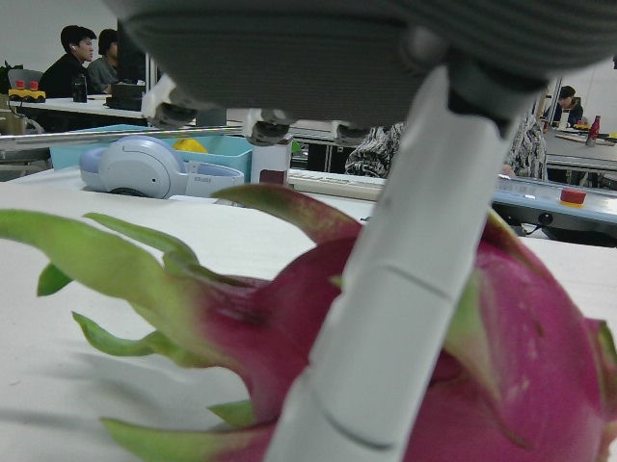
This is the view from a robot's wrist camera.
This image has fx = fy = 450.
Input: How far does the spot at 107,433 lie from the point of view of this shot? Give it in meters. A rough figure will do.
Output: About 0.18 meters from the camera.
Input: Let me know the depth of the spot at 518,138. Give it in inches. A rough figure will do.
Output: Depth: 52 inches.
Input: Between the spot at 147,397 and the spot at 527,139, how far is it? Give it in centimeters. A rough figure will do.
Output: approx 140 centimeters
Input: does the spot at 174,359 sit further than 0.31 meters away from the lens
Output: no
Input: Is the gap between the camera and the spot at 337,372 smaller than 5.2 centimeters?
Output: no
